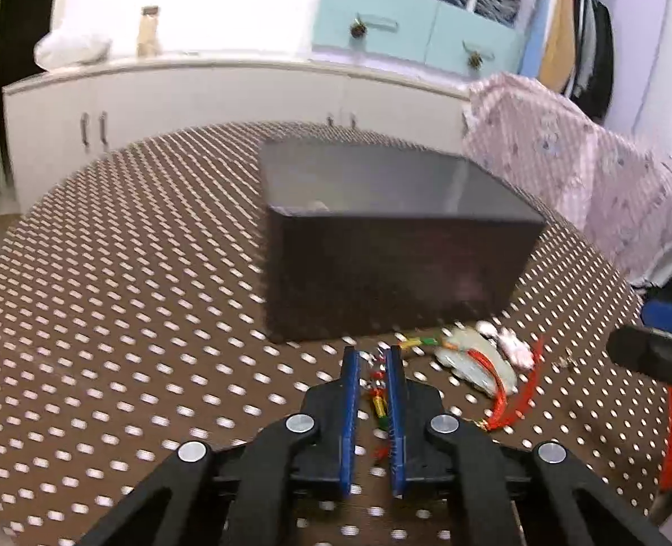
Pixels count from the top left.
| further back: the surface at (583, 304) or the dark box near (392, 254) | surface at (583, 304) |
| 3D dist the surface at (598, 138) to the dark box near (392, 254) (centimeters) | 81.0 |
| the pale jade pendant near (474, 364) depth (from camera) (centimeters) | 15.2 |
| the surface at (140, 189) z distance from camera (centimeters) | 26.0 |
